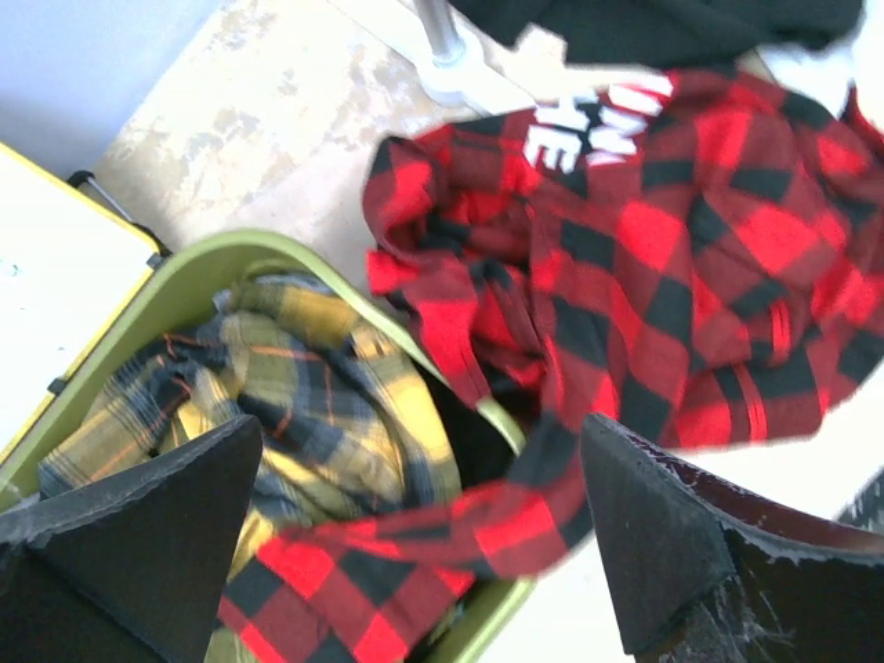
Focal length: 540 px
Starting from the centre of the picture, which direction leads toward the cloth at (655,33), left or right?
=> right
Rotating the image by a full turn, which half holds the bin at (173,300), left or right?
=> left
